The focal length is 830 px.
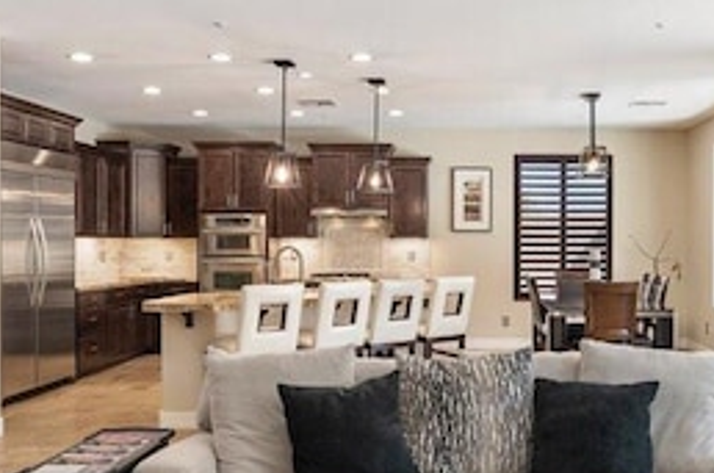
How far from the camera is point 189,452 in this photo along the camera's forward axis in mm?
2874

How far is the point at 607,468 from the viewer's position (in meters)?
2.67

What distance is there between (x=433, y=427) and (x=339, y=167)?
22.2ft

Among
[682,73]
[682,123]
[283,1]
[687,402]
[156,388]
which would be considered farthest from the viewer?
[682,123]

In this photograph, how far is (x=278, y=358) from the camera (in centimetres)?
312

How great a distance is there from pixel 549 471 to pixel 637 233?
7.48 m

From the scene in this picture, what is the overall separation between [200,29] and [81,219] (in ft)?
12.0

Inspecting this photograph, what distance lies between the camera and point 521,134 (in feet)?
32.1

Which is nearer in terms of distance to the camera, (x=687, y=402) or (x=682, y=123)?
(x=687, y=402)

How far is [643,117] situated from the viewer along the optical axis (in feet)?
28.8

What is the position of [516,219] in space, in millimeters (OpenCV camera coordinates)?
(1937, -197, 9775)

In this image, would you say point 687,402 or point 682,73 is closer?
point 687,402

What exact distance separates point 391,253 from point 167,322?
13.1 feet

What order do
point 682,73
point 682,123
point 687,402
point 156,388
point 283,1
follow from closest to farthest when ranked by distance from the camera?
point 687,402 < point 283,1 < point 682,73 < point 156,388 < point 682,123

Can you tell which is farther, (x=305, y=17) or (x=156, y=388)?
(x=156, y=388)

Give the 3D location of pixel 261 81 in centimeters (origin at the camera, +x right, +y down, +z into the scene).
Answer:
(-76, -130, 721)

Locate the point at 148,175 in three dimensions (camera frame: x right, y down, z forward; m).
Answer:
(-2.23, -0.66, 9.62)

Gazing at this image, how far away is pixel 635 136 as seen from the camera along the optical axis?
9705 mm

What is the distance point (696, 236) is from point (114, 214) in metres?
6.52

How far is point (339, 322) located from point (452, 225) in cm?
432

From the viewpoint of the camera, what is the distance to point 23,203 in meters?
6.94

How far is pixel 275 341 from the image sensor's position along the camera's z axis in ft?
17.8

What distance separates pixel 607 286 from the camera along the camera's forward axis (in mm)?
5460
